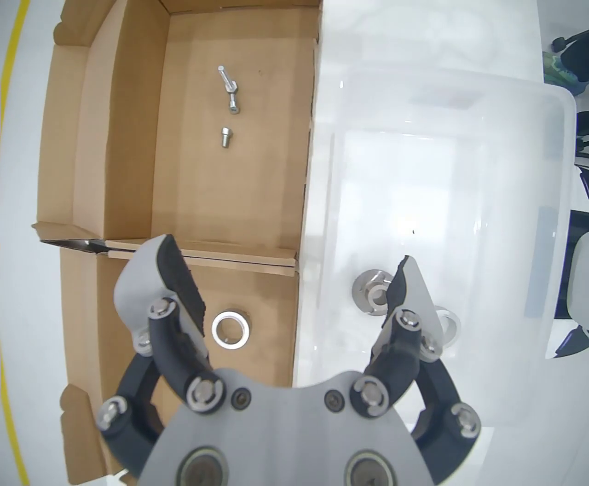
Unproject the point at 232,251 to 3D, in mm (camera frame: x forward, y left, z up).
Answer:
(228, 57, -5)

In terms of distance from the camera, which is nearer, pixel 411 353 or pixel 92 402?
pixel 411 353

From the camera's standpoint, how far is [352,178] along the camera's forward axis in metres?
0.26

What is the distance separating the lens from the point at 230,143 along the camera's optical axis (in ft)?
0.90

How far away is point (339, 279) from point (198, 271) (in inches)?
7.20

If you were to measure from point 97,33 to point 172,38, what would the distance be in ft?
0.49

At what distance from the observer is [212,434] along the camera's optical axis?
5.0 cm

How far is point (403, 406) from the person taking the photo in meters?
0.28

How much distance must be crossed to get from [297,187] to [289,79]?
5.15 inches

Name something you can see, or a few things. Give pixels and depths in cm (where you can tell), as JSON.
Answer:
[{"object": "cardboard box", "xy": [128, 137], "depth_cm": 24.6}, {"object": "shiny silver ring", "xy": [229, 329]}]

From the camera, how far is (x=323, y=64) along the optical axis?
0.26 metres

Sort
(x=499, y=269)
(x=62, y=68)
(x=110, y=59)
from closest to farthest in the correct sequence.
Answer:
(x=110, y=59), (x=499, y=269), (x=62, y=68)

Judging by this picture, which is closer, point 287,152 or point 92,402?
point 287,152

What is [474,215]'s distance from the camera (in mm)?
252

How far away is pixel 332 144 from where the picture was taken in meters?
0.26

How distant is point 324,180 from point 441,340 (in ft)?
0.72

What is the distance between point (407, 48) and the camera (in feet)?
0.81

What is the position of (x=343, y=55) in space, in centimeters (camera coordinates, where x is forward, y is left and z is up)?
(25.4, -6.8, 23.0)
